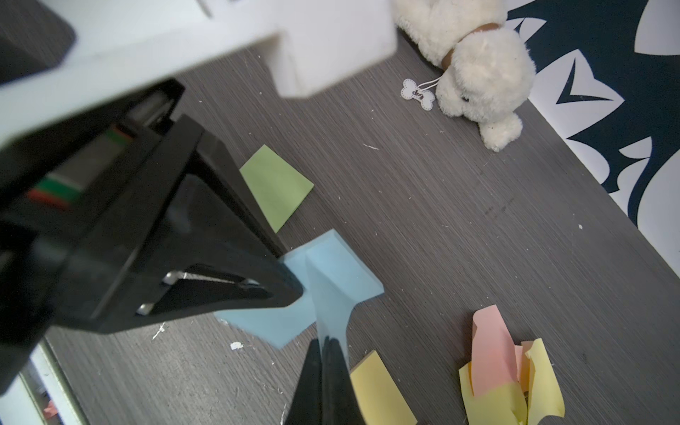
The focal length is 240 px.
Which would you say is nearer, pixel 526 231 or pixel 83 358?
pixel 83 358

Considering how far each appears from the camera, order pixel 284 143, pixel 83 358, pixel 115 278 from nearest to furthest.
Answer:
1. pixel 115 278
2. pixel 83 358
3. pixel 284 143

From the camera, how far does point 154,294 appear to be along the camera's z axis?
0.282ft

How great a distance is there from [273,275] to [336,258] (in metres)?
0.03

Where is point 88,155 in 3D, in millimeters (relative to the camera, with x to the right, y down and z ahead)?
(-61, -14, 60)

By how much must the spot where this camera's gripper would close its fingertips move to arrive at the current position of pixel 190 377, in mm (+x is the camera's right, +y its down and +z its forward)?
(-123, 85, 118)

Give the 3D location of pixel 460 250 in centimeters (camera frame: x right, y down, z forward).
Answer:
(17.2, 4.3, 30.9)

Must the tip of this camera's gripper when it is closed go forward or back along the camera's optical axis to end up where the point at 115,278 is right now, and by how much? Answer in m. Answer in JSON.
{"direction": "back", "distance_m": 0.043}

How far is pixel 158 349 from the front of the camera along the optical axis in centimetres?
21.4

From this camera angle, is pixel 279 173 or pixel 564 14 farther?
pixel 564 14

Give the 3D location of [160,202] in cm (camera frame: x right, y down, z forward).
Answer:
(-4.6, -0.3, 6.6)

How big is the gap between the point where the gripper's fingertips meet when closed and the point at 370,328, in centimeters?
18.1

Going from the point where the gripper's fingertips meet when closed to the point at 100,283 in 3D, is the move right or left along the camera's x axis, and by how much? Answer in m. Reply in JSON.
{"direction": "left", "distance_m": 0.050}

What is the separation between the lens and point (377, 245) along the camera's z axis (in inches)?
11.26

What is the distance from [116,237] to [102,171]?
19 millimetres

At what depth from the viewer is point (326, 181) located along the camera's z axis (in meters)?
0.29

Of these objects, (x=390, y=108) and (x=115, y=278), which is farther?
(x=390, y=108)

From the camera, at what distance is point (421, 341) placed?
0.27 meters

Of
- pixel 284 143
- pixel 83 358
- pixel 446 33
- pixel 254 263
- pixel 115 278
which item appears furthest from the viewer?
pixel 446 33

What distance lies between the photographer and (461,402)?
0.845 ft

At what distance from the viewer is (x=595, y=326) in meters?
0.32

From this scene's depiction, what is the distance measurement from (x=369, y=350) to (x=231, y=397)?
13.7 cm

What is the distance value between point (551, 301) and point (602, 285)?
0.10 m

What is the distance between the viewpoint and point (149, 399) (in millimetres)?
203

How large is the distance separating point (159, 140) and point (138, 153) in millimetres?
10

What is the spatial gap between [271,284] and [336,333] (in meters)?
0.04

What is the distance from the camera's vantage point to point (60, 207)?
0.164 feet
